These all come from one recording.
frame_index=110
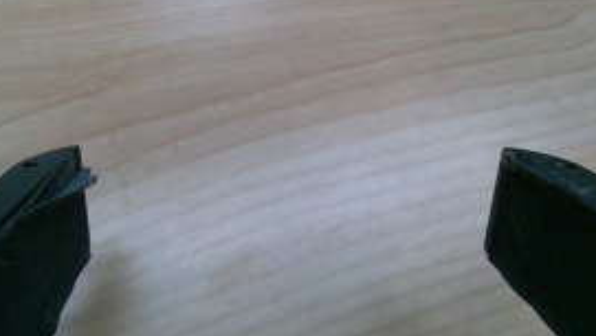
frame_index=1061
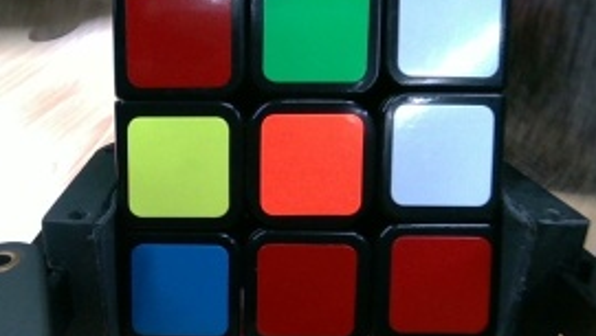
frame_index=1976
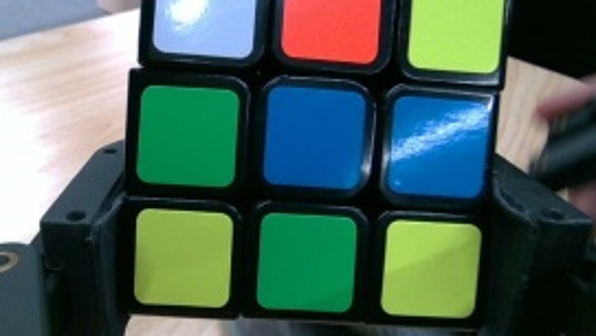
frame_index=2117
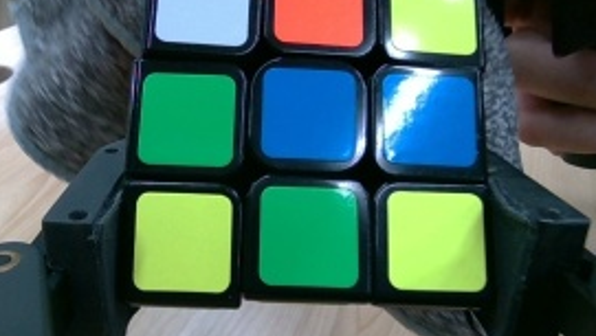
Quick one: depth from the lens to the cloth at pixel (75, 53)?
14.6 centimeters

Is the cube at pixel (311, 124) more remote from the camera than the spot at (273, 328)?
no

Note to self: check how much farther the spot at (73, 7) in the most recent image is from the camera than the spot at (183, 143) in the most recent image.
6.4 centimeters

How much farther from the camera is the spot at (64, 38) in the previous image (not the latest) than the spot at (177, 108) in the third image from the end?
35.6 centimeters

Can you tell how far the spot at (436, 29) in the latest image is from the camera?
8.9 centimeters

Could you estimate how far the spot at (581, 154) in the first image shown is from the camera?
15.3 centimeters

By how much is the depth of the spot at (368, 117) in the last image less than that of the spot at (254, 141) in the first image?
4.6 centimeters

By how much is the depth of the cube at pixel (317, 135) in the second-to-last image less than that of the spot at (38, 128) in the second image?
21.9 centimeters

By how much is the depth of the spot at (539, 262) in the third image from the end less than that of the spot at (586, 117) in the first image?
8.1 centimeters

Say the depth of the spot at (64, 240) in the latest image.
6.8 centimeters

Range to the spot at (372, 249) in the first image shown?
12.5 centimeters

